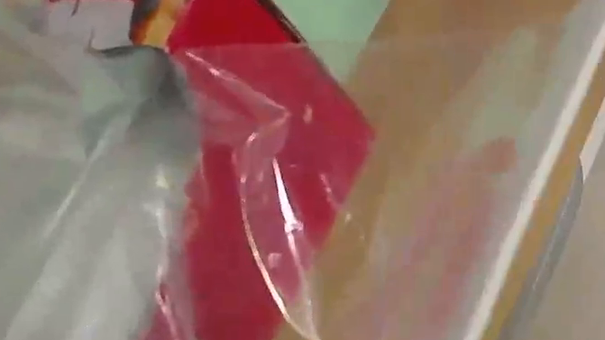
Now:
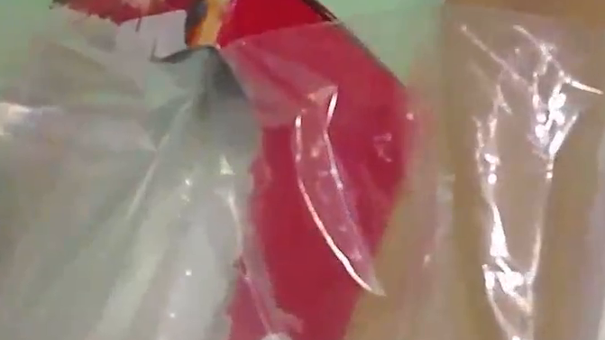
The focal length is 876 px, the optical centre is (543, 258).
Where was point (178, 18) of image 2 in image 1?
[123, 8]
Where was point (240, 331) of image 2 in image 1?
out of view
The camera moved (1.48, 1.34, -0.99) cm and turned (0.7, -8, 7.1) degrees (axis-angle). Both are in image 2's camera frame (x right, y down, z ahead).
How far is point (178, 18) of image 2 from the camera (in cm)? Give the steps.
Same point in image 1: (123, 8)
Lens distortion: too large to triangulate
Depth by eye ≈ 17.2 cm
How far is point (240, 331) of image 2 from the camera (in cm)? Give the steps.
Same point in image 1: out of view, so can't triangulate
Depth by eye ≈ 17.6 cm
